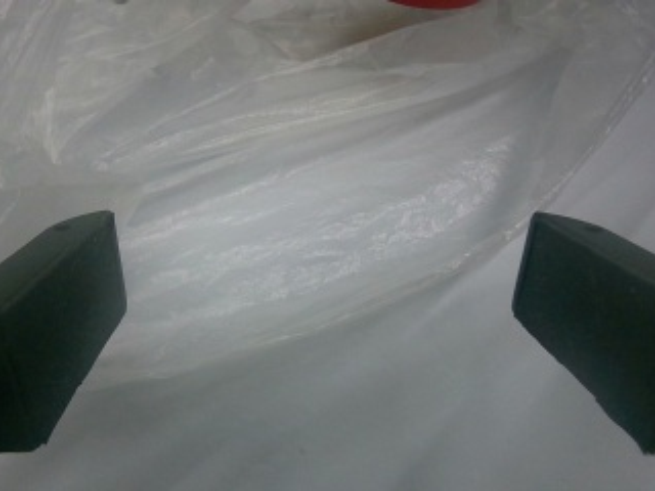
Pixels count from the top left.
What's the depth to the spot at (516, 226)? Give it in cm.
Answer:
about 16.5 centimeters
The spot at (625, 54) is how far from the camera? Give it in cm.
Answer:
about 25.0 centimeters
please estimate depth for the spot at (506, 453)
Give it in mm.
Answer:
about 115 millimeters
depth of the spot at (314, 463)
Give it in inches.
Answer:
about 4.3 inches
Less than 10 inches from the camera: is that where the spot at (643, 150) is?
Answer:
yep
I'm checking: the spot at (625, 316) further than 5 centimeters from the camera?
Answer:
yep
